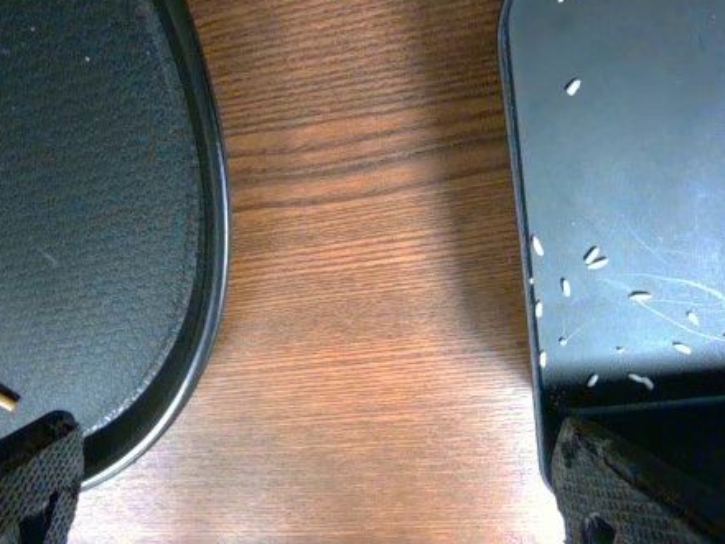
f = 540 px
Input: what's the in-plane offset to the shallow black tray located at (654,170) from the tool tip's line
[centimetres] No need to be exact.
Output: Approximately 11 centimetres right and 2 centimetres up.
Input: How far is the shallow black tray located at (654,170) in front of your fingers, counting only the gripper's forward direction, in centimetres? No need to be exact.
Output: Estimated 10 centimetres.
